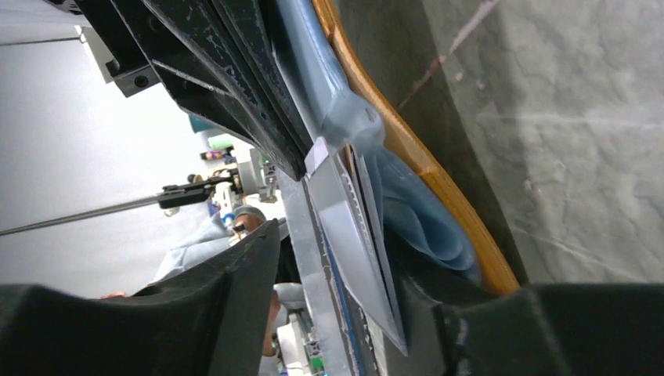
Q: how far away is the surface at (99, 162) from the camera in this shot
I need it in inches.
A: 102.5
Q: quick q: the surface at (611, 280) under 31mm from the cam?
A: no
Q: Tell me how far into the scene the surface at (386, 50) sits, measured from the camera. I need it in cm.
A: 13.6
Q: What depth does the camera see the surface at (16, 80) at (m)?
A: 2.490
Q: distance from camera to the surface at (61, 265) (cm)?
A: 254.7
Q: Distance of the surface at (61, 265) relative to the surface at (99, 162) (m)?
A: 0.829
